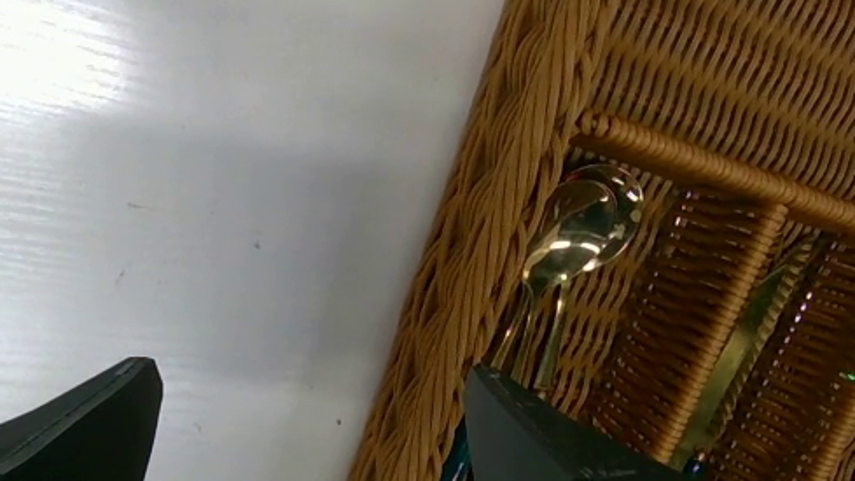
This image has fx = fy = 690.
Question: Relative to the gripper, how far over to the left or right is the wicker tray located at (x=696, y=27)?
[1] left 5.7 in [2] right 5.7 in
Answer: 2

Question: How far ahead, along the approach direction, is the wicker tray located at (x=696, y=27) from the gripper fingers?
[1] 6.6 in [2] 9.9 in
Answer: 1

